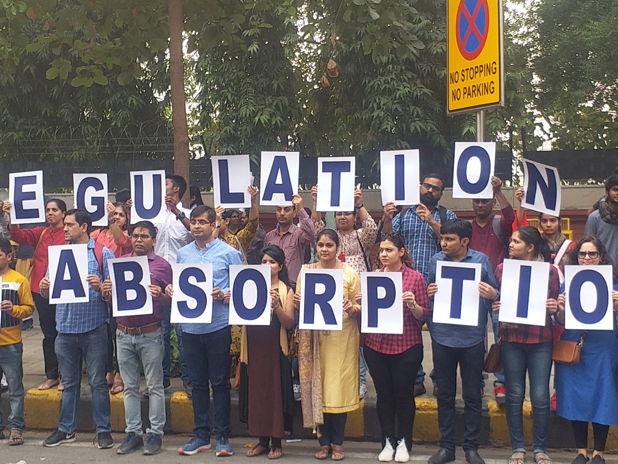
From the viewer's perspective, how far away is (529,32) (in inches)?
899

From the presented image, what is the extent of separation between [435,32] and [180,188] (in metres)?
8.45

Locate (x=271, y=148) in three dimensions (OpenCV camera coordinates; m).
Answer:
(-0.62, -1.38, 16.26)

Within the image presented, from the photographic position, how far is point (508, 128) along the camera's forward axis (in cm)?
1474

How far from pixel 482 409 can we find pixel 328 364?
1.32m

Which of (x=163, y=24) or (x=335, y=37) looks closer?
(x=163, y=24)

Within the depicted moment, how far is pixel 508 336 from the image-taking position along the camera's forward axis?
22.4ft

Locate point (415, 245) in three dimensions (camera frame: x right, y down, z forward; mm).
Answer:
(876, 111, 8064)

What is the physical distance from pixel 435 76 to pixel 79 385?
1096 cm

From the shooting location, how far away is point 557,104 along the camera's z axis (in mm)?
23312

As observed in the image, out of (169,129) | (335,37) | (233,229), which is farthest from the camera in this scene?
(169,129)

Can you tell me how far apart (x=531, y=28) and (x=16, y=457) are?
18.4 meters

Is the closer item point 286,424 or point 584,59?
point 286,424

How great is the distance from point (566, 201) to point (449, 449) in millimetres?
6542

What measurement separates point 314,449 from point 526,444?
1.62 metres

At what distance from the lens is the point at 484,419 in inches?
296

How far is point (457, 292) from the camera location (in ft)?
22.3

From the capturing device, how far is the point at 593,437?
688 centimetres

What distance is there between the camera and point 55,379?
8849 mm

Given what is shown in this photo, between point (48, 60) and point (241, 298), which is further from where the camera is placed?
point (48, 60)

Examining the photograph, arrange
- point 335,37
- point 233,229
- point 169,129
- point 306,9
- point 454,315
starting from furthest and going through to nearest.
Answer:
point 169,129
point 335,37
point 306,9
point 233,229
point 454,315

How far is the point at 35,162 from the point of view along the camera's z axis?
14051mm

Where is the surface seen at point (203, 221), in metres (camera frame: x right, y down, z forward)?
(-0.79, -0.08, 7.38)
